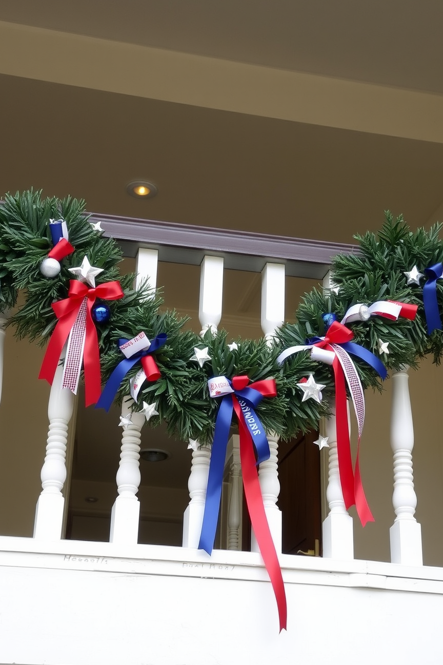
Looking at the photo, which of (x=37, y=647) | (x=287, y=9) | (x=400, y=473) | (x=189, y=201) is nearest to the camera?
(x=37, y=647)

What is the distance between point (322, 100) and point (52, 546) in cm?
263

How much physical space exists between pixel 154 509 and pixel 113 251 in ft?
19.8

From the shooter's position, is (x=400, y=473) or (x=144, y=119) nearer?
(x=400, y=473)

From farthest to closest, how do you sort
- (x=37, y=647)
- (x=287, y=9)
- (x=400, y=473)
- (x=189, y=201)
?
1. (x=189, y=201)
2. (x=287, y=9)
3. (x=400, y=473)
4. (x=37, y=647)

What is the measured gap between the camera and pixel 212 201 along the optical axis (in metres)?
3.96

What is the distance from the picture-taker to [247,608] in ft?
4.92

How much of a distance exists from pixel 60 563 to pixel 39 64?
8.00 ft

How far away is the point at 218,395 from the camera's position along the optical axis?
1571 millimetres

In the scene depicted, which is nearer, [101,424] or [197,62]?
[197,62]

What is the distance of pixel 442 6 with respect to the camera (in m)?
3.17

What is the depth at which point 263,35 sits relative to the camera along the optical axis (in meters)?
3.37

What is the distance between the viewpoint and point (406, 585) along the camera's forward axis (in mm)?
1572

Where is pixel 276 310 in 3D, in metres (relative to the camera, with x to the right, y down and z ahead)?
(0.12, -0.05, 1.80)

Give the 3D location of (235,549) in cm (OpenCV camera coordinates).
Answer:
(6, 97, 358)

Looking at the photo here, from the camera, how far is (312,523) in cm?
409

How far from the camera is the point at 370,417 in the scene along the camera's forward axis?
13.8 feet

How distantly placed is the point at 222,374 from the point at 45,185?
8.39ft

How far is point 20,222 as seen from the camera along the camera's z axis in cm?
162

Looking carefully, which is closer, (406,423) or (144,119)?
(406,423)

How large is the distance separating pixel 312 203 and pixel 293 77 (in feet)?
2.13

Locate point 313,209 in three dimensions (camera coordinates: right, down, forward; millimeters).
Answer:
(460, -619, 3983)

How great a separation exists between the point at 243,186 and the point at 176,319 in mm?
2317
